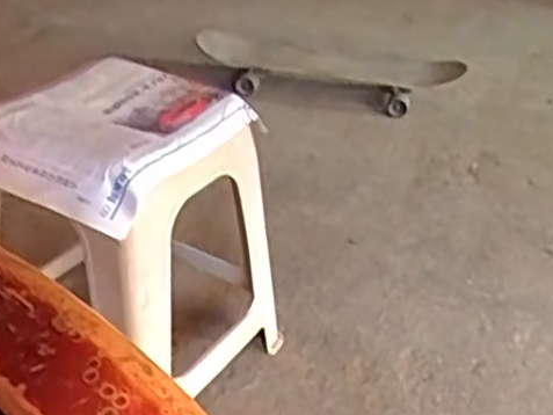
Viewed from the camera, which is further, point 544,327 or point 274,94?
point 274,94

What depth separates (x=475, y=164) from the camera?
180.8 centimetres

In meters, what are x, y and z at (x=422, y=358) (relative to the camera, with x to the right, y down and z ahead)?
(0.248, 0.257, 1.311)

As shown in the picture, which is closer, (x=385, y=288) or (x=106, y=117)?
(x=106, y=117)

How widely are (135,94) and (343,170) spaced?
88.2cm

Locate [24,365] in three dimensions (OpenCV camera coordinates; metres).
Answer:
(-0.151, 0.095, 0.469)

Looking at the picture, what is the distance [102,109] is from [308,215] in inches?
27.92

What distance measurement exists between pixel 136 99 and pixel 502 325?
2.470 ft

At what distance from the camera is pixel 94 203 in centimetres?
88.2

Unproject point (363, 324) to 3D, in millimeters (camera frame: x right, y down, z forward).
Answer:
(157, 210, 1392)

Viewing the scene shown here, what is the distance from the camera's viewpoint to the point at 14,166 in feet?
3.035

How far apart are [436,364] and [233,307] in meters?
0.355

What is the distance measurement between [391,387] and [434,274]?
0.330m

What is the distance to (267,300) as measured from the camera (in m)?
1.297

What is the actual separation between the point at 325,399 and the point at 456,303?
13.83 inches

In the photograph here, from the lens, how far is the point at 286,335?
1.336 metres

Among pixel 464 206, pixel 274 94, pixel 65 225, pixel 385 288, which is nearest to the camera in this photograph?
pixel 65 225

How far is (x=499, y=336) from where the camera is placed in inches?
52.43

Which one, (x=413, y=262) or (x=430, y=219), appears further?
(x=430, y=219)

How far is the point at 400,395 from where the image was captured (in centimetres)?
120.9

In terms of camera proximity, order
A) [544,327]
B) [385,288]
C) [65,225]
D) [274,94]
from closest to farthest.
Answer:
1. [65,225]
2. [544,327]
3. [385,288]
4. [274,94]

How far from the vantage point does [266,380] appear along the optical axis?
125.4 centimetres

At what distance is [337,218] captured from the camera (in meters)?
1.650
